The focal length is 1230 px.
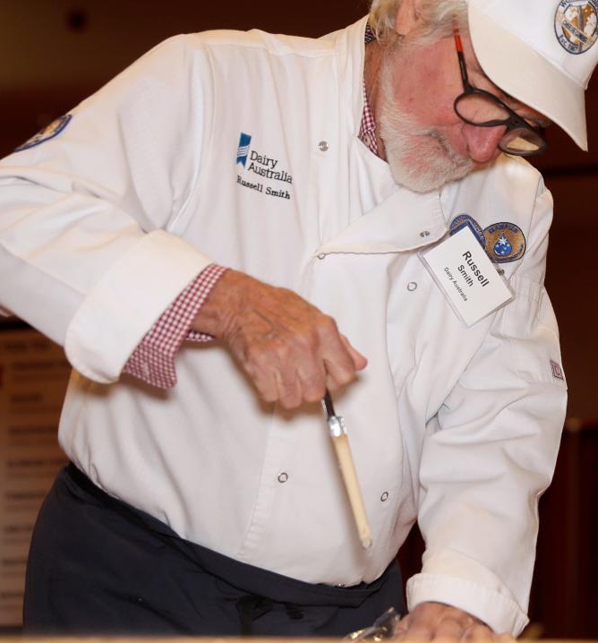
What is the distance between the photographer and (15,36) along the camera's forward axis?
5602 millimetres

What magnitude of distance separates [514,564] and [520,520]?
0.20 feet

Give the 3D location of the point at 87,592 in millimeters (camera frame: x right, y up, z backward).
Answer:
(-255, -327, -1485)

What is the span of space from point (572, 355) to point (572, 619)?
5.28 ft

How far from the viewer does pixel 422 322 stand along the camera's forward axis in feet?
5.34

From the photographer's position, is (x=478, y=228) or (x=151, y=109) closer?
(x=151, y=109)

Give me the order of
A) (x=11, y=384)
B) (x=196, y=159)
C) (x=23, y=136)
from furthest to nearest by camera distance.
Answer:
(x=23, y=136)
(x=11, y=384)
(x=196, y=159)

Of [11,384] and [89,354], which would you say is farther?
[11,384]

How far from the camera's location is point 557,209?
7.11 m

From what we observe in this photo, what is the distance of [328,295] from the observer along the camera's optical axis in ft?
5.04

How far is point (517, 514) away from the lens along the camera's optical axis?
155cm

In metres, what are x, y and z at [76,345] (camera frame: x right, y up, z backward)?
(-0.23, -0.02, -1.27)

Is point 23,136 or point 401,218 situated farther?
point 23,136

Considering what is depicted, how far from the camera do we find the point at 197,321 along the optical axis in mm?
1282

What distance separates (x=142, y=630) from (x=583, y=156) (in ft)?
16.2

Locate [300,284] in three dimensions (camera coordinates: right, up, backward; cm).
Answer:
(0, 5, -153)

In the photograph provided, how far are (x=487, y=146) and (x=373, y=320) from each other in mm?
263

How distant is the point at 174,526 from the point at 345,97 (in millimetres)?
610

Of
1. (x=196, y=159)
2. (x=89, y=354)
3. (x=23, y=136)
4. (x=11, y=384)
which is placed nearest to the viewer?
(x=89, y=354)

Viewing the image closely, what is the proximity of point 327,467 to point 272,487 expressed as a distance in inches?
3.1

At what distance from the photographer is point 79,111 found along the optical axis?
1.44 meters

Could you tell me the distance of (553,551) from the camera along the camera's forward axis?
6.82 metres

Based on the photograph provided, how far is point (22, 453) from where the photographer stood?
192 inches
